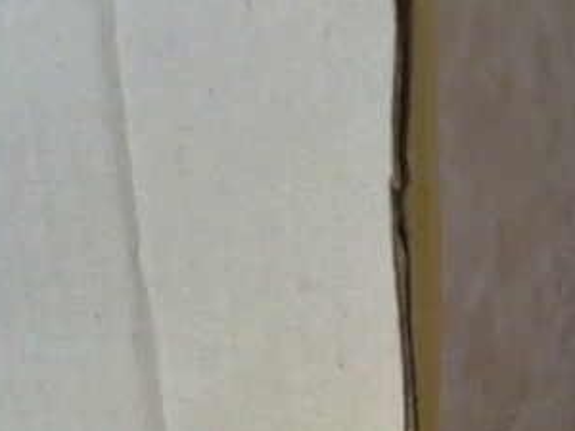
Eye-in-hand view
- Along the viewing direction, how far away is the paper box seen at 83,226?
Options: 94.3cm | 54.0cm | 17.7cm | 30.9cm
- 17.7cm
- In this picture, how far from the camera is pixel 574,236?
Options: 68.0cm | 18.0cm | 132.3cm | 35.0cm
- 35.0cm
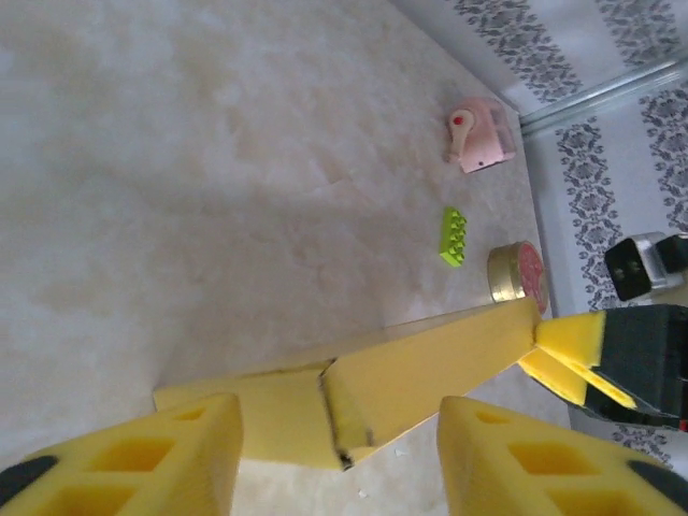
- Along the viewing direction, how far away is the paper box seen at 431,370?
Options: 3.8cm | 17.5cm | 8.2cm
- 17.5cm
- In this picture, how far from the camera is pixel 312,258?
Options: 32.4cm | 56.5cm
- 32.4cm
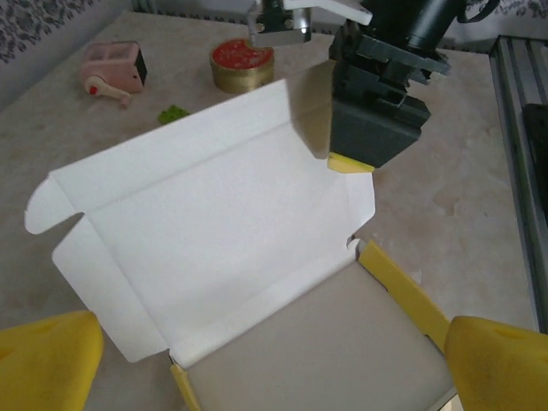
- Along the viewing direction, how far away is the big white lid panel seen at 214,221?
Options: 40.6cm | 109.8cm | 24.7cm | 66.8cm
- 24.7cm
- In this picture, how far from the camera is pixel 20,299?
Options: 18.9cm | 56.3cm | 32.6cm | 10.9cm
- 32.6cm
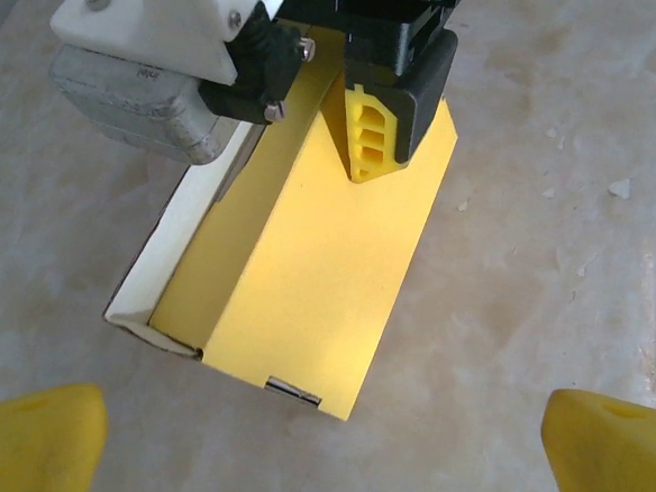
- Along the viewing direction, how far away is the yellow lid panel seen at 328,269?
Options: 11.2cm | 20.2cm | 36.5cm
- 20.2cm
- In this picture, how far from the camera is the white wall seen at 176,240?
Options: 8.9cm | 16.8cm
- 16.8cm
